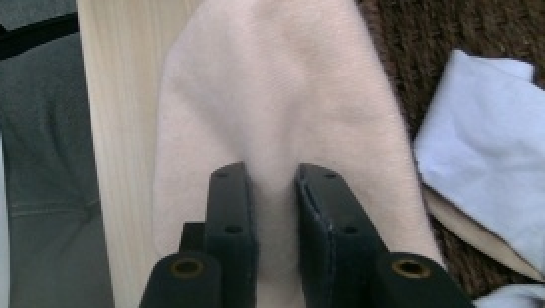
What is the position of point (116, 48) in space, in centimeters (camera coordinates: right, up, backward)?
(-11.3, 7.7, -30.8)

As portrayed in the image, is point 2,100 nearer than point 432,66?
No

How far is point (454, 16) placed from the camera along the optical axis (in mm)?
278

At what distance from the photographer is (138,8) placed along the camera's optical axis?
1.027 feet

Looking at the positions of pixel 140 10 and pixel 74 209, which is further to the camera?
pixel 74 209

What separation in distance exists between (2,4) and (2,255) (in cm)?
106.3

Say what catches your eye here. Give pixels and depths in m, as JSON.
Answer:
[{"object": "sock", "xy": [271, 84], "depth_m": 0.107}]

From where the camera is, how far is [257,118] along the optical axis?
0.354 ft

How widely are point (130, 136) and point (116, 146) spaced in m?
0.012

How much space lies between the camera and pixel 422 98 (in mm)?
268

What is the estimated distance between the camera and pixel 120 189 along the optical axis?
0.283 meters

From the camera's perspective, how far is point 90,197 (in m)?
0.388

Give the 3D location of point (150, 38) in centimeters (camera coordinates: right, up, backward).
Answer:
(-8.8, 8.3, -30.6)

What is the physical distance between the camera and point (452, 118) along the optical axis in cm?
24.2

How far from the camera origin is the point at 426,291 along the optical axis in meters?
0.065

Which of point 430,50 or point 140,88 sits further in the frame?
point 140,88

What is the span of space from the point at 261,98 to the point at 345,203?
0.034m

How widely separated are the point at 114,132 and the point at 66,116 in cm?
11.8
